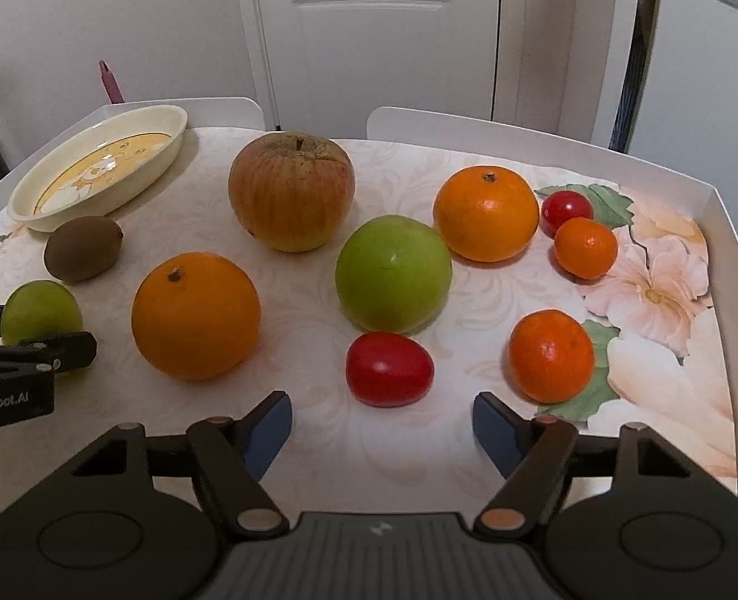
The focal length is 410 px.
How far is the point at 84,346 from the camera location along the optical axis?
0.174 m

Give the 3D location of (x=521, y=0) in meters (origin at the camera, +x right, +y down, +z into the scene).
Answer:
(0.384, -0.767, 0.804)

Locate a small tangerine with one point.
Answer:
[550,356]

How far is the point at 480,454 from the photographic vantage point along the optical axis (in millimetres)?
154

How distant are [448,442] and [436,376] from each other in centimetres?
3.3

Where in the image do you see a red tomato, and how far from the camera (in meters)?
(389,370), 0.161 meters

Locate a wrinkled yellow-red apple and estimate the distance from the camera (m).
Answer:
(292, 191), 0.200 m

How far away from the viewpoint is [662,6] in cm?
19.6

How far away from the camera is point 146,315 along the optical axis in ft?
0.526

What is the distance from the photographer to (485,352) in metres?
0.188

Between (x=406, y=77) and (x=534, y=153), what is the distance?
3.320ft

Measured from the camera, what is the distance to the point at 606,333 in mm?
189

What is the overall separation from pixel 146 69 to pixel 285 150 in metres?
1.049

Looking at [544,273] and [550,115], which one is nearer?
[544,273]

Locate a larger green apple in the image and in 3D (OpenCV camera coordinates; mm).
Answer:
(394, 274), at (11, -11, 173)

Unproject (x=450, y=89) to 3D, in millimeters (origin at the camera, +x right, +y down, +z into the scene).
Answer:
(236, -615, 1087)

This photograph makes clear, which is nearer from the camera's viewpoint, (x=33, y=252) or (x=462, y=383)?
(x=462, y=383)

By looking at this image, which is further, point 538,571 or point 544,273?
point 544,273

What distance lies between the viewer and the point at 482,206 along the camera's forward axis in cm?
20.5

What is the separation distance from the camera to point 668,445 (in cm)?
7.0

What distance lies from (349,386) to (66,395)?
16.2cm
